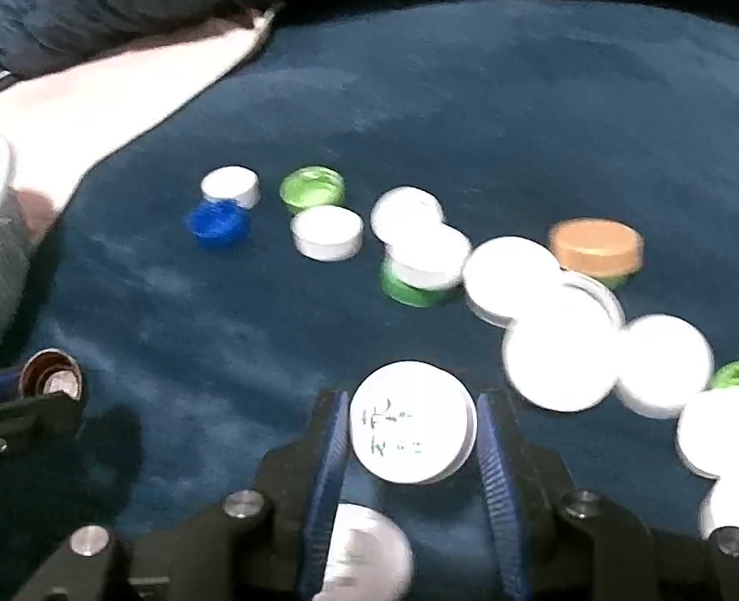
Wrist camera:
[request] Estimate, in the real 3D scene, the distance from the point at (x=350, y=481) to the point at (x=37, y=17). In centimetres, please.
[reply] 70.7
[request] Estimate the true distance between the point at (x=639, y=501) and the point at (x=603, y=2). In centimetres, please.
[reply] 43.8
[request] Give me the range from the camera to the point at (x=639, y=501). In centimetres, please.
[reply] 14.3
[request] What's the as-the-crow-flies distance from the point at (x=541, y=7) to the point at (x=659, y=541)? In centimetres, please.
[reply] 46.1
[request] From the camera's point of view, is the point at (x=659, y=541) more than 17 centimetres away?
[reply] no
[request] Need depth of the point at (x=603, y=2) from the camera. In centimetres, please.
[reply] 38.5
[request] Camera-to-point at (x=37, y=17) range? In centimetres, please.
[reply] 50.8
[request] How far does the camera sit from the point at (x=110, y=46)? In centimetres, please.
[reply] 57.1
